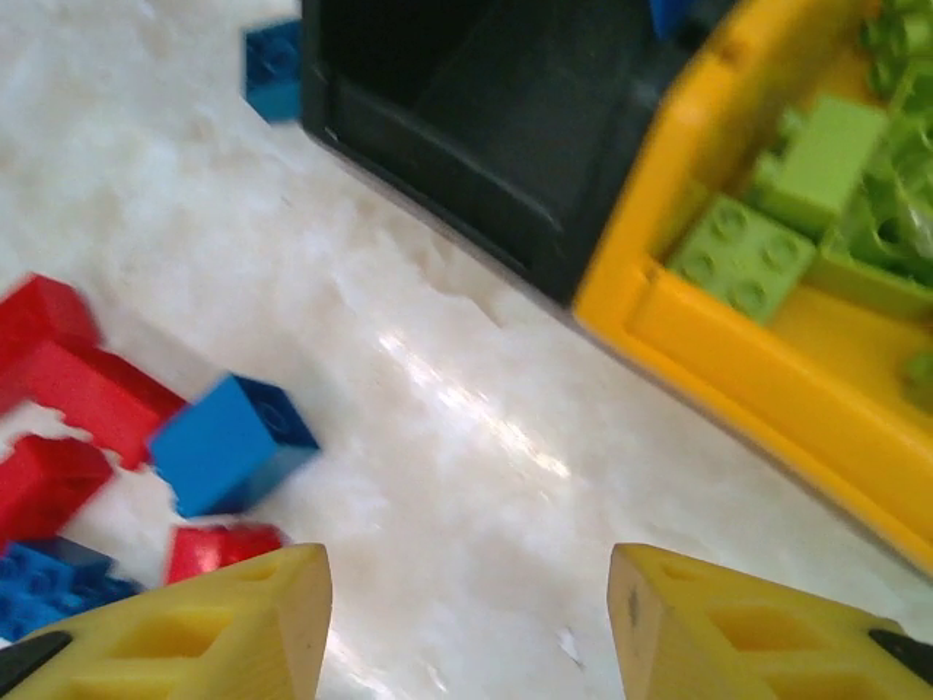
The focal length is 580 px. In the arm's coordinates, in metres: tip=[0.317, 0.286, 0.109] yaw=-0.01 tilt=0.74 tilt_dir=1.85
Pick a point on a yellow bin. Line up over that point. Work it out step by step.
Yellow bin: at (757, 365)
Going straight down, the gripper lands at: (544, 538)
Offset right in the picture ≈ 0.060 m
Offset up in the picture ≈ 0.044 m
Picture right, in the arm's axes = (cos(yaw), sin(yaw)) = (cos(-0.01), sin(-0.01)) = (1.000, -0.010)
Picture up, in the arm's axes = (-sin(yaw), cos(yaw)) = (0.010, 1.000)
Move = offset right * picture right + offset up * picture up = 0.060 * (1.000, -0.010) + 0.044 * (0.010, 1.000) = (0.060, 0.043) m
Target = tip + move = (0.317, 0.286) + (0.060, 0.043) = (0.377, 0.329) m
Distance to move = sqrt(0.060^2 + 0.043^2) = 0.074 m
Lined up to begin with (within 0.02 m)? 0.074 >= 0.02, so no
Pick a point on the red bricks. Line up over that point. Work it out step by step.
Red bricks: at (59, 379)
Going straight down, the gripper lands at: (544, 538)
Offset right in the picture ≈ -0.170 m
Offset up in the picture ≈ 0.055 m
Picture right, in the arm's axes = (cos(yaw), sin(yaw)) = (cos(-0.01), sin(-0.01)) = (1.000, -0.010)
Picture up, in the arm's axes = (-sin(yaw), cos(yaw)) = (0.010, 1.000)
Move = offset right * picture right + offset up * picture up = -0.170 * (1.000, -0.010) + 0.055 * (0.010, 1.000) = (-0.169, 0.057) m
Target = tip + move = (0.317, 0.286) + (-0.169, 0.057) = (0.148, 0.343) m
Distance to move = sqrt((-0.169)^2 + 0.057^2) = 0.178 m
Lined up to begin with (within 0.02 m)? 0.178 >= 0.02, so no
